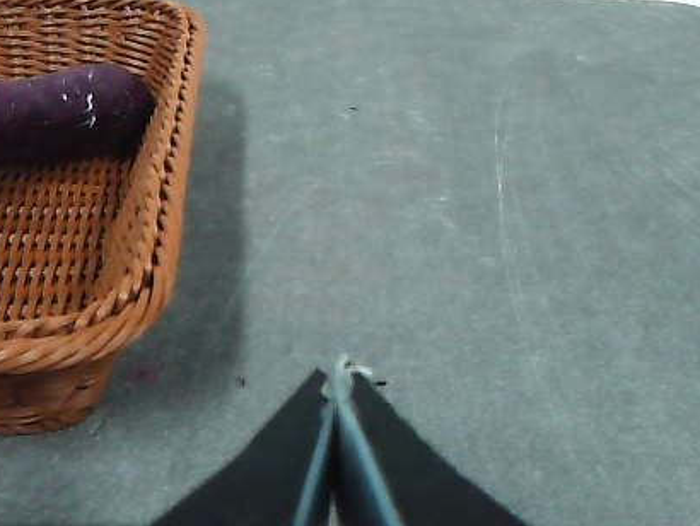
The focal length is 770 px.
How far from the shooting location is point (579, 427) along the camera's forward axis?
0.934ft

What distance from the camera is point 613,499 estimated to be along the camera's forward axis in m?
0.261

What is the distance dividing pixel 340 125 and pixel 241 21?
0.185m

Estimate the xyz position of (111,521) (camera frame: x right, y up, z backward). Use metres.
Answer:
(-0.072, -0.078, -0.237)

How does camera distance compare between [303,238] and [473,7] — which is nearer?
[303,238]

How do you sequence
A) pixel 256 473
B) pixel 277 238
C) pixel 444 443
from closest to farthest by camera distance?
pixel 256 473 → pixel 444 443 → pixel 277 238

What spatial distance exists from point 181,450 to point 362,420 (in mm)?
169

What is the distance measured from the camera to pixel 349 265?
0.351 m

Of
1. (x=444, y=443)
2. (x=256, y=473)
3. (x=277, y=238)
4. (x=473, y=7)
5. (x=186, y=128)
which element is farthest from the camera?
(x=473, y=7)

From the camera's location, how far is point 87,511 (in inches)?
9.39

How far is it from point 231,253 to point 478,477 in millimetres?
151

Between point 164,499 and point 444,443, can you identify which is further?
point 444,443

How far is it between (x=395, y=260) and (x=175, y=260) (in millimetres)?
129

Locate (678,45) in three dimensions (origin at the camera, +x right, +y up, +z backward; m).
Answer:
(0.274, 0.182, -0.641)

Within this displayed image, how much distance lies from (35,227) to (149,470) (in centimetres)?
14.0

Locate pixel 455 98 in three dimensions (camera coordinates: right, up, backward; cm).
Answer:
(7.0, 11.0, -50.9)

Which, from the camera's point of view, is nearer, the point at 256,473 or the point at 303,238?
the point at 256,473

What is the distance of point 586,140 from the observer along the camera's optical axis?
0.476m

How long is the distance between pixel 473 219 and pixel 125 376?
192mm

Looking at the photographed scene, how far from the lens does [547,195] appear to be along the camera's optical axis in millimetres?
417

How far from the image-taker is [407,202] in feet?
1.309

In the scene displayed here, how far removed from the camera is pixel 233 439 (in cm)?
26.6

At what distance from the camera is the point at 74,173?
0.376 meters
